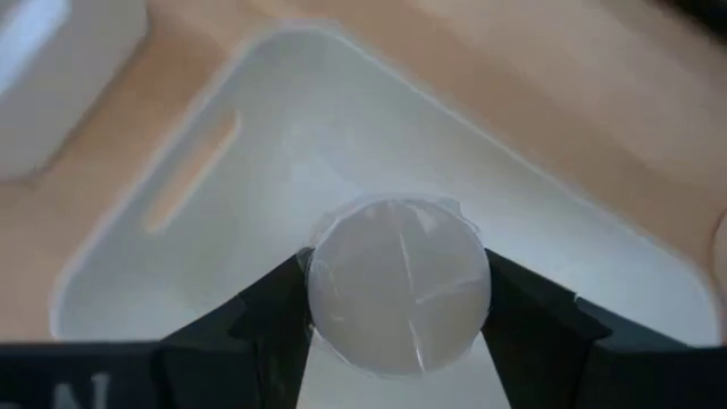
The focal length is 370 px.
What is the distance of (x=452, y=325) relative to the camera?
85mm

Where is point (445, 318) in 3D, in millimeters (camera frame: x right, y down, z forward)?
(19, 26, 85)

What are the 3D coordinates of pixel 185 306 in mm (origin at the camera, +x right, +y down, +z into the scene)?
(-92, 52, 190)

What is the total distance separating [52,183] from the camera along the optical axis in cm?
19.3

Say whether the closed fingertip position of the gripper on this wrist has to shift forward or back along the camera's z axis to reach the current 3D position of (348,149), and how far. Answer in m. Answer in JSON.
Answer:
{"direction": "forward", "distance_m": 0.098}

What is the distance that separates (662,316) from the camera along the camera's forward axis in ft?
0.693

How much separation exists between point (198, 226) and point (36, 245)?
8.1 cm

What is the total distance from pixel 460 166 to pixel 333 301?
14.9cm

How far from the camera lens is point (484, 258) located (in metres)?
0.088

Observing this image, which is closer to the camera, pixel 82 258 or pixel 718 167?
pixel 82 258

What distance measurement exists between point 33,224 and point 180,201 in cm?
7.4

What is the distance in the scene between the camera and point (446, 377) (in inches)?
7.73

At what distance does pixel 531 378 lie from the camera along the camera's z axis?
0.074 m

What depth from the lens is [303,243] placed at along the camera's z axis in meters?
0.198

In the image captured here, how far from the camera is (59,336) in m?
0.183

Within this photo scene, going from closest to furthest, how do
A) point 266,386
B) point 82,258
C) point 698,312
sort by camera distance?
point 266,386 → point 82,258 → point 698,312

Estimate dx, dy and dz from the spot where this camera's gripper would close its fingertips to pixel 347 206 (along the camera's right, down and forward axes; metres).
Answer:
(-0.019, -0.018, 0.094)

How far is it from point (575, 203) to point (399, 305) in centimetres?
17.7

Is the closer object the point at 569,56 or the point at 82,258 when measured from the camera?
the point at 82,258

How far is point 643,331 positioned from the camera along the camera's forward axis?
2.38 inches

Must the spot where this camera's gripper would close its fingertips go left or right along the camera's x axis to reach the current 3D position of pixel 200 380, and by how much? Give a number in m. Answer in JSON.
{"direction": "left", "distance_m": 0.031}

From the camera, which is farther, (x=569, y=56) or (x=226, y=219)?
(x=569, y=56)

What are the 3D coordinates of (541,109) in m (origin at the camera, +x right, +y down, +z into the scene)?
(0.106, -0.057, 0.218)

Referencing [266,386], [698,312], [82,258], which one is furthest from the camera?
[698,312]

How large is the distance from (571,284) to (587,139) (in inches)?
3.41

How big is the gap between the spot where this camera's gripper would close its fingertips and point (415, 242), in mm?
25

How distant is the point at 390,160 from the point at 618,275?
0.149 m
